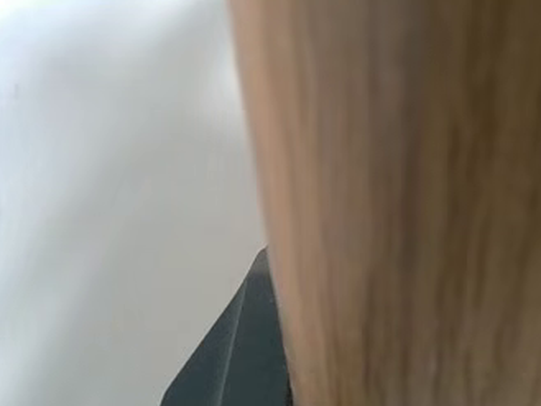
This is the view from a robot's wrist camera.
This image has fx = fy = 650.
I want to know how far the surface at (464,209) is from the camera. Tell me briefly.
=> About 2.0 inches from the camera.
The surface at (456,198) — depth? Tell me briefly.
=> Depth: 2.0 inches.
Find which of the surface at (209,380) and the surface at (439,63) lies farther from the camera. Tell me briefly.
=> the surface at (209,380)
how far away is the surface at (367,104) from the surface at (209,380)
Tell me briefly.
=> I'd say 1.4 inches.
How far away from the viewer does the surface at (367,104) sit? Tell me briefly.
=> Close to 1.9 inches.
Tell me the distance from the viewpoint to the surface at (267,355). Tell me briefly.
=> Maybe 2.7 inches.
Find the real distance, not the image one, between the surface at (267,355) and the surface at (397,68). Tell me briefly.
=> ~1.4 inches
